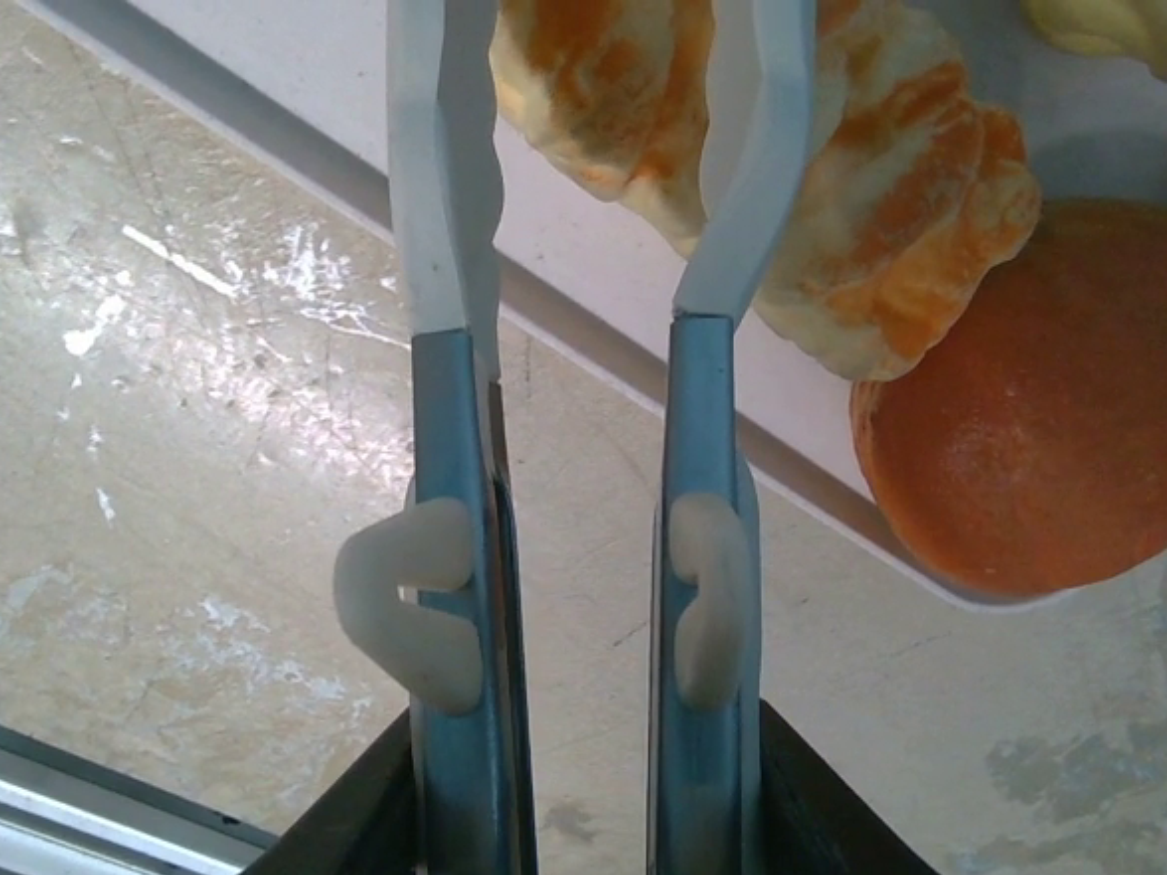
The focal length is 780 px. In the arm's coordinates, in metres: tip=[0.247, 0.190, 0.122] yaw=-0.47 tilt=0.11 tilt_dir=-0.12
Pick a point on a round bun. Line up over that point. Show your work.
Round bun: pixel (1052, 418)
Going straight down, the gripper lands at: (541, 406)
Offset right in the image: about 0.104 m
Offset up in the image: about 0.010 m
Image right, in the arm's axes = (cos(yaw), sin(yaw)) = (cos(-0.47), sin(-0.47)) = (0.892, -0.453)
Image up, in the arm's axes = (-sin(yaw), cos(yaw)) = (0.453, 0.892)
Move = offset right * image right + offset up * image up = 0.104 * (0.892, -0.453) + 0.010 * (0.453, 0.892) = (0.097, -0.038) m
New position = tip + move = (0.247, 0.190) + (0.097, -0.038) = (0.344, 0.152) m
Length of the move = sqrt(0.097^2 + (-0.038)^2) = 0.104 m
Already lined up (within 0.02 m)? 0.104 >= 0.02, so no
